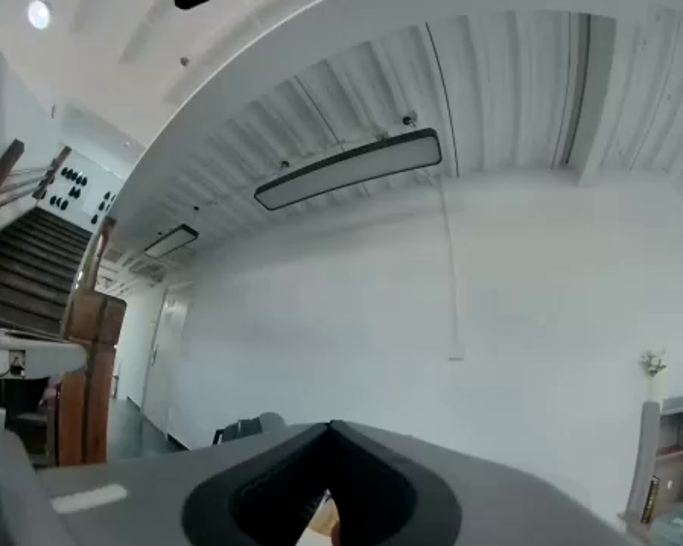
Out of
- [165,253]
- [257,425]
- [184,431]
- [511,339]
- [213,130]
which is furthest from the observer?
[165,253]

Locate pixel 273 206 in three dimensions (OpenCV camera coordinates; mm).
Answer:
(-472, -477, 1554)

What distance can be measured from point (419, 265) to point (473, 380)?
0.763 meters

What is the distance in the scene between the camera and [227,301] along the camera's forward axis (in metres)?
2.204

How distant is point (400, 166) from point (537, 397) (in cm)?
138.6

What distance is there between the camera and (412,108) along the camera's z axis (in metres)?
1.178

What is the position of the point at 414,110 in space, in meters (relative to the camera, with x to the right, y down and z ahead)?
(0.421, -0.951, 1.186)

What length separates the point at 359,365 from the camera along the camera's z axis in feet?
4.377

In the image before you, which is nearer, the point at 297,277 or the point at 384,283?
the point at 384,283

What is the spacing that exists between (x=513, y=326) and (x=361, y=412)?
0.998 metres

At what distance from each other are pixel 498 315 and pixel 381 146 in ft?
3.524

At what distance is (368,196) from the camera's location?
1.886m

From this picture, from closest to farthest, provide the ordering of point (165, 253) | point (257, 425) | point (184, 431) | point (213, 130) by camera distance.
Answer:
point (213, 130), point (257, 425), point (184, 431), point (165, 253)

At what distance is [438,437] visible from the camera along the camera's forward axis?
0.964 m

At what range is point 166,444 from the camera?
68.99 inches

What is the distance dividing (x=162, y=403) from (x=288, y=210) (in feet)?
9.436

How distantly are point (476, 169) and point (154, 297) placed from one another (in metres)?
4.801

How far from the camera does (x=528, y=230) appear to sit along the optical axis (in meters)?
1.207

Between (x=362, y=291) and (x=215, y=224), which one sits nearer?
(x=362, y=291)

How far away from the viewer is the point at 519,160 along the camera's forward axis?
4.328 ft

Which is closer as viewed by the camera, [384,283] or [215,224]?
[384,283]

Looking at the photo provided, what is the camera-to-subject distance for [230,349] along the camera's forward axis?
6.272 ft

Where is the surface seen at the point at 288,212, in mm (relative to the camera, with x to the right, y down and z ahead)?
(-510, -599, 2181)
